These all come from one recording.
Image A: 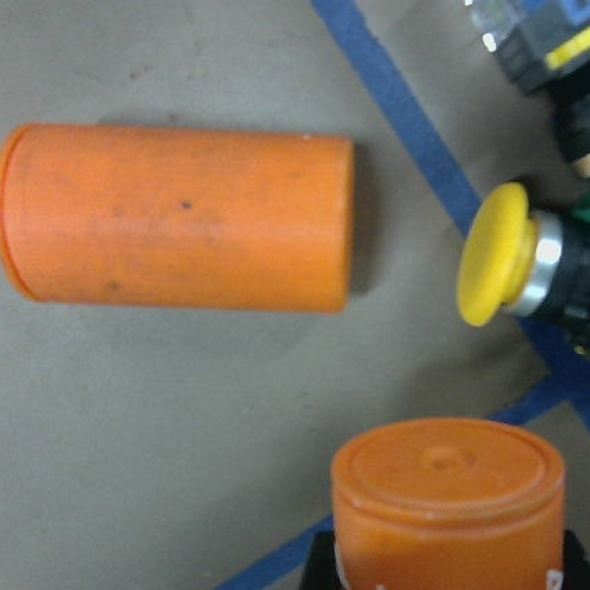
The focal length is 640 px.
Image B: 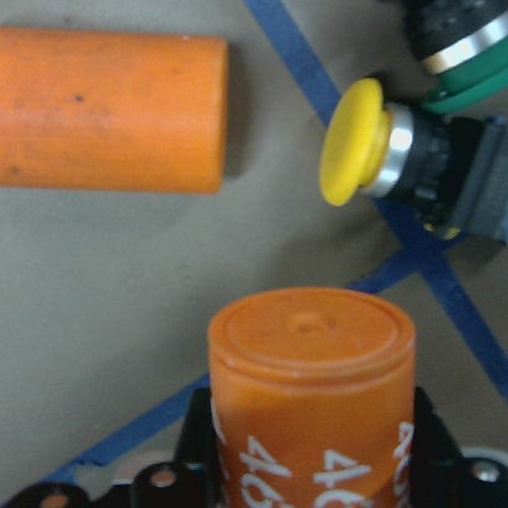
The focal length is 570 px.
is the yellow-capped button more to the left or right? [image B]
right
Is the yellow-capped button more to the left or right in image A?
right
